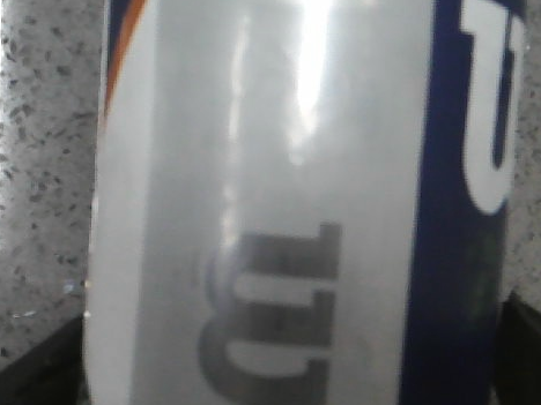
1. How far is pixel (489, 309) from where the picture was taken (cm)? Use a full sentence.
The camera sees pixel (489, 309) at a depth of 7.8 centimetres.
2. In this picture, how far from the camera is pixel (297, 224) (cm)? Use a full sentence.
The estimated depth of pixel (297, 224) from the camera is 6.7 centimetres.
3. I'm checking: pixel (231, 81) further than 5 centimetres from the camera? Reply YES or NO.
YES
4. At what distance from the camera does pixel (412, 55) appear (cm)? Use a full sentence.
From where the picture was taken, pixel (412, 55) is about 6.8 centimetres away.
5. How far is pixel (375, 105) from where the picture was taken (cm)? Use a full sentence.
Pixel (375, 105) is at a depth of 6.8 centimetres.
